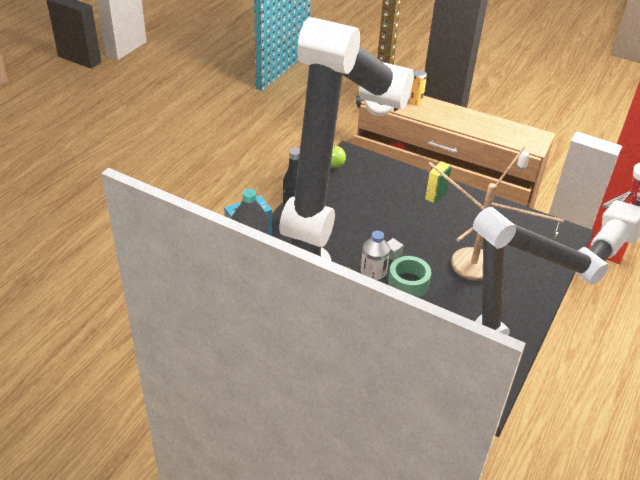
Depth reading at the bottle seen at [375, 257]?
1.9 m
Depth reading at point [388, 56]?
3.5 m
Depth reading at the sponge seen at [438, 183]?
2.0 m
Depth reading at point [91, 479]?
2.5 m
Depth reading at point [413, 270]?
2.0 m
